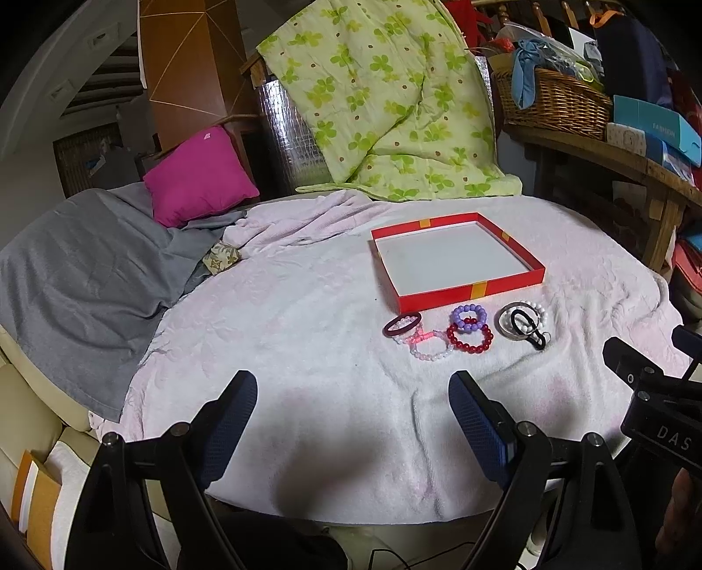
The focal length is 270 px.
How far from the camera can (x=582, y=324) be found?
28.8 cm

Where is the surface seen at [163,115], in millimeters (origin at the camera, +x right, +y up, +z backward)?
(-816, 812, -743)

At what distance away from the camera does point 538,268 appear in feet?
1.252

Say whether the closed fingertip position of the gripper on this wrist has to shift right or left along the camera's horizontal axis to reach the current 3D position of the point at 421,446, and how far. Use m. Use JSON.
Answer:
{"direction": "right", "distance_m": 0.073}

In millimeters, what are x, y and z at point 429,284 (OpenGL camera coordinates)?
(131, 28, -432)

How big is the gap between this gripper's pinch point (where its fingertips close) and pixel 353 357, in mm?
223

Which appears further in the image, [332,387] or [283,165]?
[283,165]

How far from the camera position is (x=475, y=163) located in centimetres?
88.2

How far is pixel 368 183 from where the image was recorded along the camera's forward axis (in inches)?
38.15

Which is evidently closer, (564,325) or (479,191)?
(564,325)

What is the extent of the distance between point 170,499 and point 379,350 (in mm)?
319

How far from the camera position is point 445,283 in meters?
0.424

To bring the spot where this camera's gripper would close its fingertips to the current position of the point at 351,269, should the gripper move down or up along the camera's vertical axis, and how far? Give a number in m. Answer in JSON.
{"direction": "up", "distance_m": 0.097}

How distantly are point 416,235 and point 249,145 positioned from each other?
33.60 inches

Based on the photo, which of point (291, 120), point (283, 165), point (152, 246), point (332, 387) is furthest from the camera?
point (283, 165)

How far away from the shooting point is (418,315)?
374mm

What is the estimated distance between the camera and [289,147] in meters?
1.059

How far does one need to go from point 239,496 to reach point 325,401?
0.166 m

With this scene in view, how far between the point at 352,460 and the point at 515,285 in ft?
1.142

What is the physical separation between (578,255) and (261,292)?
2.271ft

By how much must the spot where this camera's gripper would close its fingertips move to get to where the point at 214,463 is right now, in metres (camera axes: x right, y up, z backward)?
(-0.043, -0.017, 0.064)

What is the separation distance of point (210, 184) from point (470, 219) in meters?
0.809

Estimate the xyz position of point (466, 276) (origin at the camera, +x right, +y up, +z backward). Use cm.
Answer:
(19.6, 4.1, -42.8)

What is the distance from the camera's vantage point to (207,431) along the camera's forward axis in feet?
0.231

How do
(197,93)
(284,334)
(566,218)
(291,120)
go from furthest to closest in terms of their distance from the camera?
1. (291,120)
2. (197,93)
3. (566,218)
4. (284,334)

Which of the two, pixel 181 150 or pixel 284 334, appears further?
pixel 181 150

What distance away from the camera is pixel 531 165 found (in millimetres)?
968
